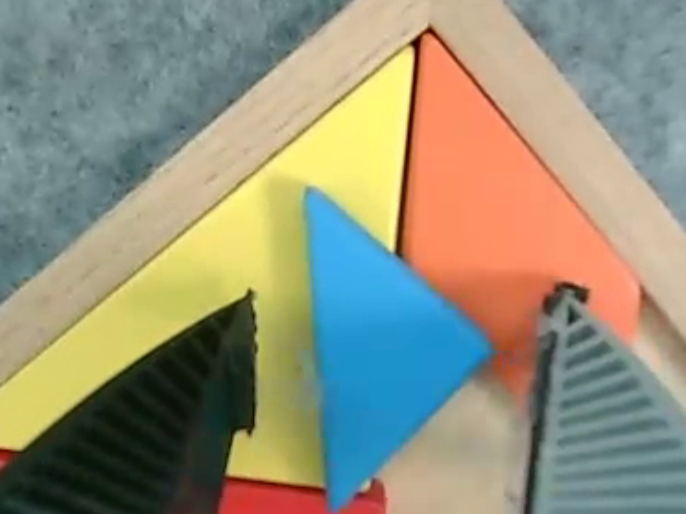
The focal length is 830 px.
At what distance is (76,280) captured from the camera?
13.3 centimetres

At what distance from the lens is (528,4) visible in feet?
0.428

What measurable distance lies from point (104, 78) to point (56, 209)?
0.024 metres

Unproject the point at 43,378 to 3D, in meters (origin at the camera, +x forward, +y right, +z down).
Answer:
(0.136, -0.049, 0.020)

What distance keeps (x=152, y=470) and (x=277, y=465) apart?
4.5 centimetres

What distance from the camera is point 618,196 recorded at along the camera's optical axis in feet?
0.428

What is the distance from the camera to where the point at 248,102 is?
0.127 m

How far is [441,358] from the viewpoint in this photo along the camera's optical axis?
125mm

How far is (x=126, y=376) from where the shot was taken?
0.107m

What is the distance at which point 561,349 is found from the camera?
4.38 inches

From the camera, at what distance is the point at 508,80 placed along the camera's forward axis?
0.127 metres

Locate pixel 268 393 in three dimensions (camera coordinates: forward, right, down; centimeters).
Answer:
(13.6, -1.2, 2.2)

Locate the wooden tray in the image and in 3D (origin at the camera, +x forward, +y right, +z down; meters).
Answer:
(244, 140), at (0.128, -0.015, -0.018)
